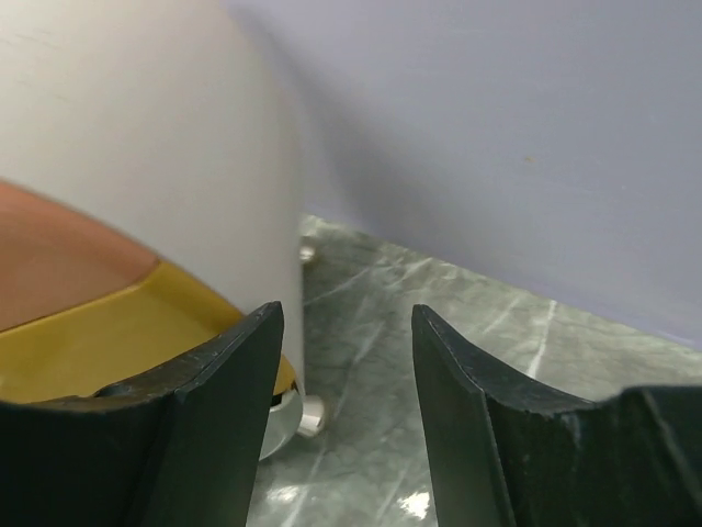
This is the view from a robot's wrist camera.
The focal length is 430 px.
Relative to the camera, point x=261, y=365 sits at a depth of 12 cm.
Looking through the camera, point x=81, y=436 is about 5 cm away.
Point x=405, y=276 is at a depth of 30 cm.
Given point x=252, y=38 and point x=183, y=448, the farther one from the lens is point x=252, y=38.
The distance between the lens and point x=396, y=322 is 28 cm.
As the crow flies, point x=261, y=365 to point x=396, y=322 is 17 cm.
Measured from the camera, point x=362, y=269 is 32 cm away.
Measured point to point, point x=405, y=276 and point x=183, y=448 are 24 cm apart.
